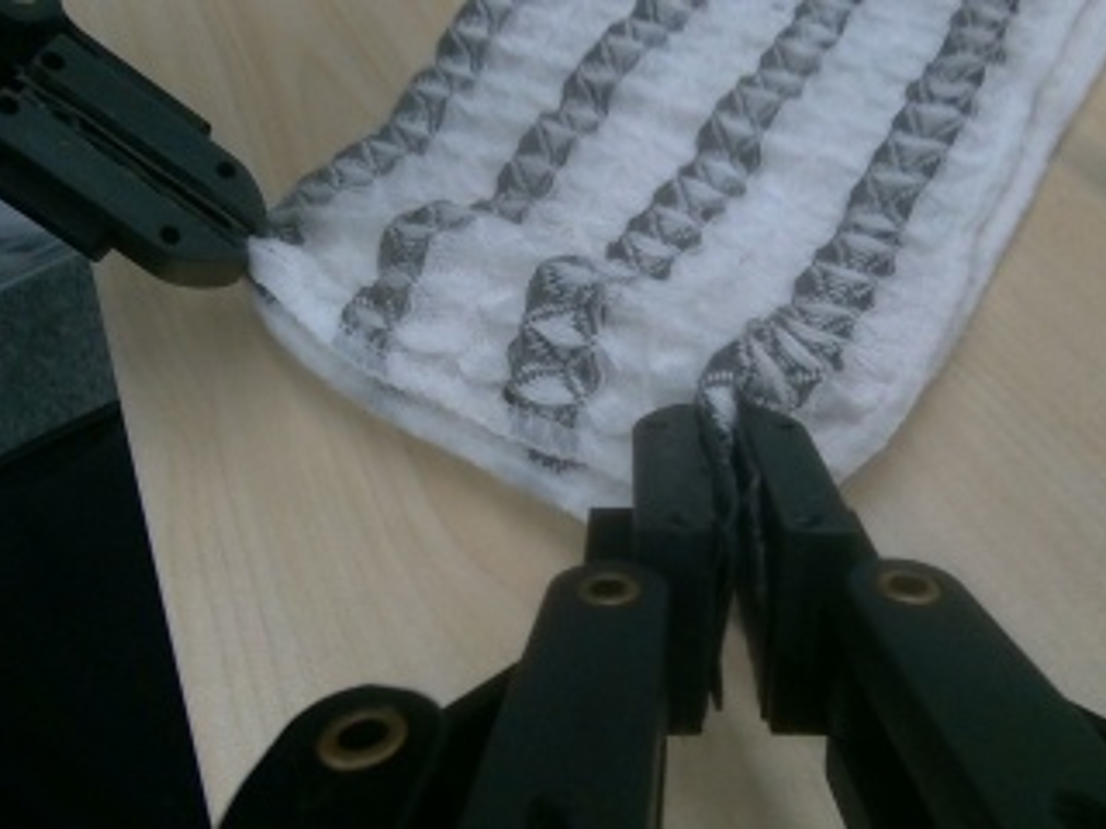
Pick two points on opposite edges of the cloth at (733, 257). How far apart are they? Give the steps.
Real size ≈ 14.4 cm
Edges: (254, 257), (997, 257)
Size in pixels = 997 - 254 = 743 px
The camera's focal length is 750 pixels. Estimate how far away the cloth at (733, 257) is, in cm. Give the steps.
Distance = focal length · real size / size in pixels = 750 · 14.4 / 743 = 14.5 cm
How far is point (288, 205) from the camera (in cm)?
15.5
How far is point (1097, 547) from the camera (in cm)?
11.7
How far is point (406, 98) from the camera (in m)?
0.179
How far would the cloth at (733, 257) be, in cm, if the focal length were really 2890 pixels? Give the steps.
Distance = focal length · real size / size in pixels = 2890 · 14.4 / 743 = 56.0 cm
